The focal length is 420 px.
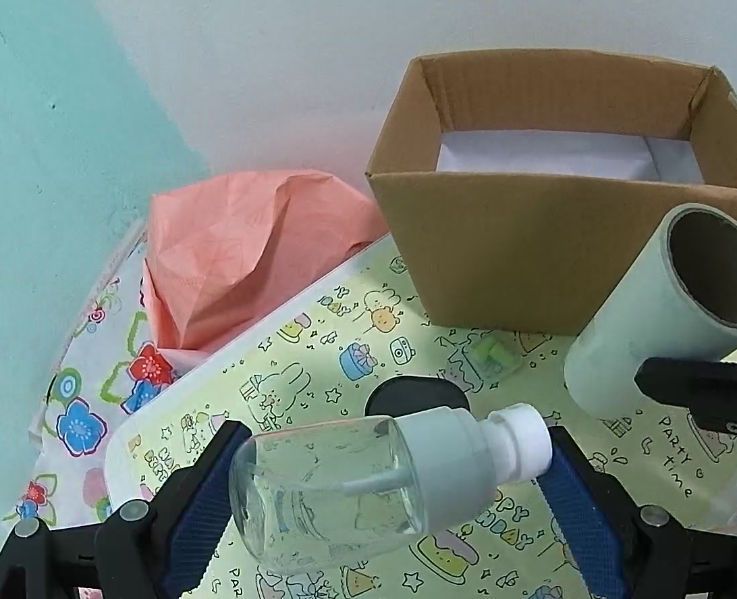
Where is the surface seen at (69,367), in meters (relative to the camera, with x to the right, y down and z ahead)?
(-0.414, 0.091, 0.458)

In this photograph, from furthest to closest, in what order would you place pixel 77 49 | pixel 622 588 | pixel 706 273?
pixel 77 49 → pixel 706 273 → pixel 622 588

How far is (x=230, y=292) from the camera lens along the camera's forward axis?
38.1 cm

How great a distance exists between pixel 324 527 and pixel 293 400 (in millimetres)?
239

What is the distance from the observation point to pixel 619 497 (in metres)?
0.074

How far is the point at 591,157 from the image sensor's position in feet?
0.909

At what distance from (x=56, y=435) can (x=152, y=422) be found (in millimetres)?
212

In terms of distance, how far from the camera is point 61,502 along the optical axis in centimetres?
35.9

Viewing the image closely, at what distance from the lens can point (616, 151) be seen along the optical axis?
26.5cm

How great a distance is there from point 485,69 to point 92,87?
0.410m

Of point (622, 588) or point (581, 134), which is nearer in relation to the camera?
point (622, 588)

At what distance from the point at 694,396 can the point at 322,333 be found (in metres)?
0.294

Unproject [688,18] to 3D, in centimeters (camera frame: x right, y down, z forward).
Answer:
(27.0, -24.5, 21.2)

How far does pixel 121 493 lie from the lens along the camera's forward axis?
319 mm

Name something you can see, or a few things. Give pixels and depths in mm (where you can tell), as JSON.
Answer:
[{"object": "open cardboard box", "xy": [522, 248], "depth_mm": 211}, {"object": "clear pump bottle", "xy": [347, 494]}]

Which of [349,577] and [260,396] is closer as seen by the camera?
[349,577]

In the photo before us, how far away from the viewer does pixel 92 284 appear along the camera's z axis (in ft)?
1.700

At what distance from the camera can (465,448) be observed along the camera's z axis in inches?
3.75
